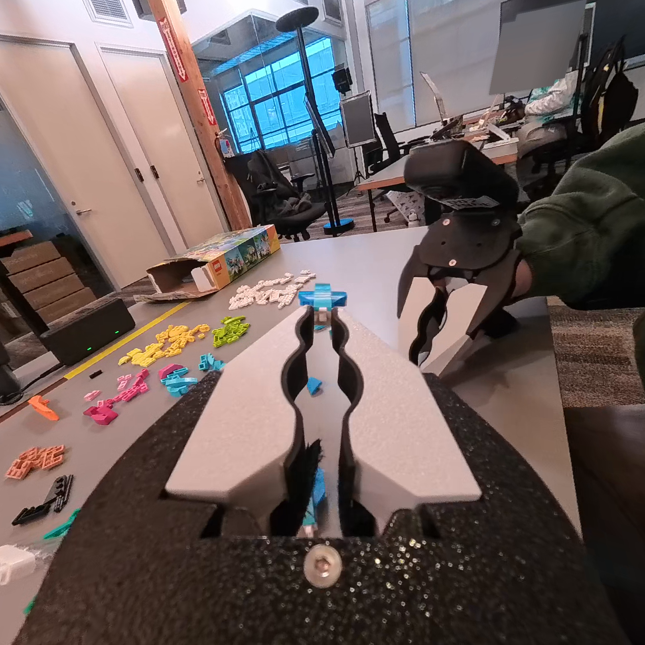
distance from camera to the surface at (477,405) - 24.5 cm
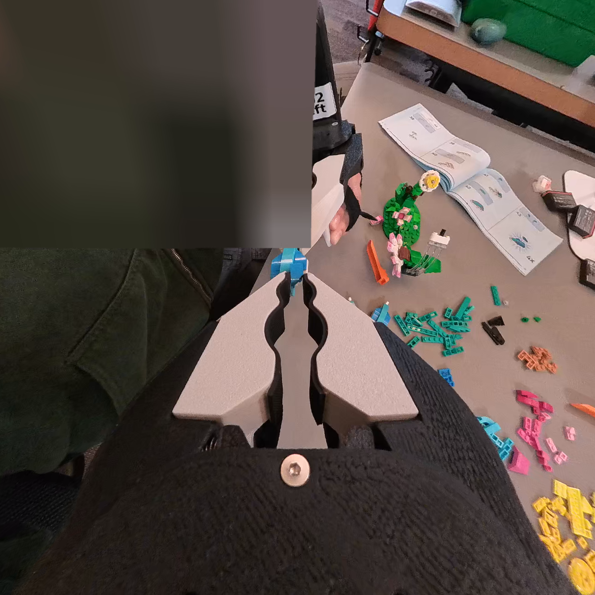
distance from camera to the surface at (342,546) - 4.1 cm
